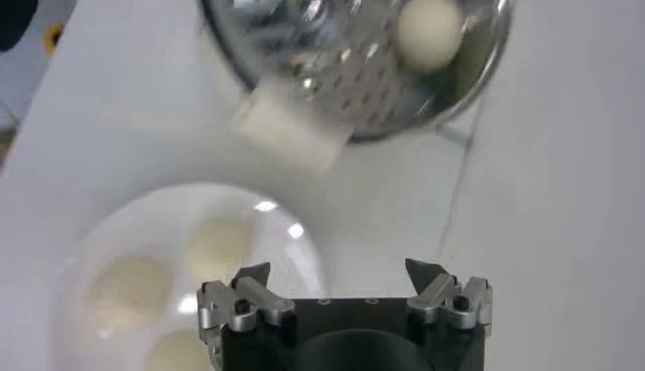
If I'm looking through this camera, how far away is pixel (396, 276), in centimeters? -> 53.8 cm
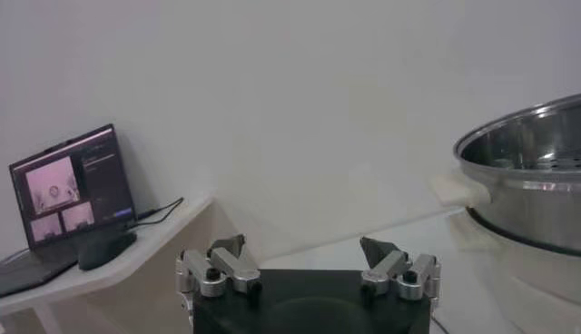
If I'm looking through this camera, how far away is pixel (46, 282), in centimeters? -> 51.2 cm
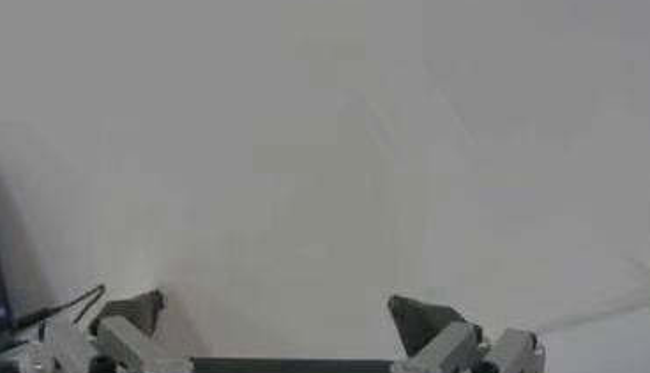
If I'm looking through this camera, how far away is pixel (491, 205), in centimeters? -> 67.3 cm
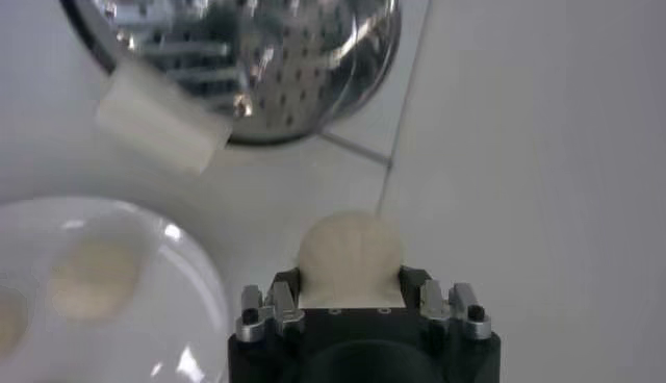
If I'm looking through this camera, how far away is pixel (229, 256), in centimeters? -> 45.6 cm
